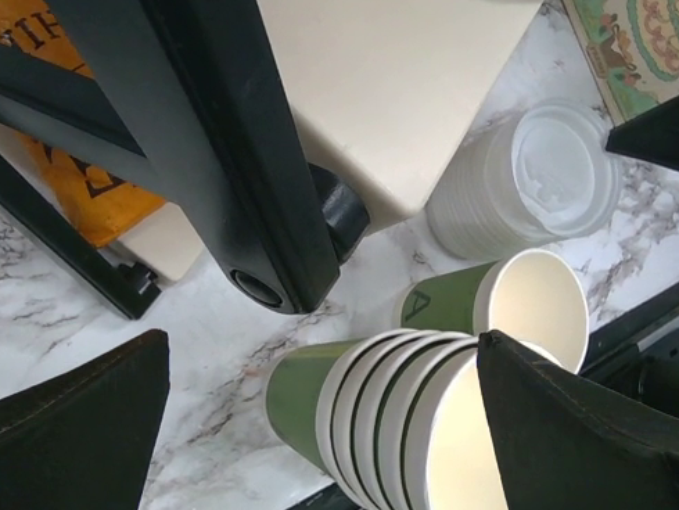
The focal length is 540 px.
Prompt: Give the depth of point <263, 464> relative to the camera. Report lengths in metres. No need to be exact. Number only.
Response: 0.34

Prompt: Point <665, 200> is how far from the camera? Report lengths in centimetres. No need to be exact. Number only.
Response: 60

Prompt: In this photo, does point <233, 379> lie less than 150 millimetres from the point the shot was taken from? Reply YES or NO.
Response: NO

